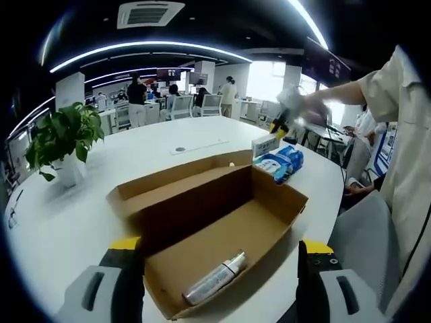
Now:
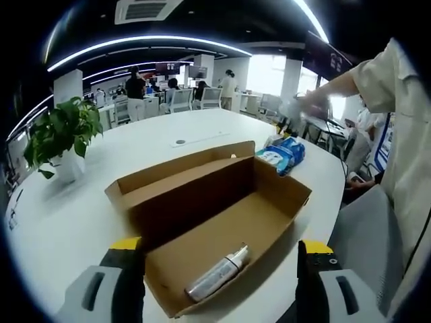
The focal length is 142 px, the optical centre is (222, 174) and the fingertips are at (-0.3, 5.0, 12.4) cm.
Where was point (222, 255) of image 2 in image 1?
[220, 261]
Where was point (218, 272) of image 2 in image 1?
[215, 277]
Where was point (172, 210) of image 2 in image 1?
[172, 217]
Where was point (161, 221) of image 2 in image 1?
[161, 227]
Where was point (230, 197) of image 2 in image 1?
[229, 205]
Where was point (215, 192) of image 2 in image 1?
[214, 200]
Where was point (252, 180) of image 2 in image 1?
[250, 188]
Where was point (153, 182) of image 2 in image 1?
[153, 189]
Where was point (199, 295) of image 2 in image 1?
[196, 299]
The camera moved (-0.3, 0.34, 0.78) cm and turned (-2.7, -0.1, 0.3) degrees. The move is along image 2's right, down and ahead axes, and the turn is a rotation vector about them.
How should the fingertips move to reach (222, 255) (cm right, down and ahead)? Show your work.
In image 1: (220, 261)
Lens distortion: too large to triangulate
Estimated depth ~ 21.2 cm
Right of the camera ~ 0.1 cm
Down from the camera ~ 13.6 cm
Offset = (right, down, depth) - fingertips = (0.1, 13.6, 21.2) - (-0.3, 5.0, 12.4) = (0.4, 8.6, 8.8) cm
Between the fingers? no
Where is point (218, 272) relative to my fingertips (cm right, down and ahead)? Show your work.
In image 1: (215, 277)
Lens distortion: too large to triangulate
Estimated depth ~ 16.5 cm
Right of the camera ~ -0.5 cm
Down from the camera ~ 13.6 cm
Offset = (right, down, depth) - fingertips = (-0.5, 13.6, 16.5) - (-0.3, 5.0, 12.4) = (-0.2, 8.6, 4.1) cm
Between the fingers? no
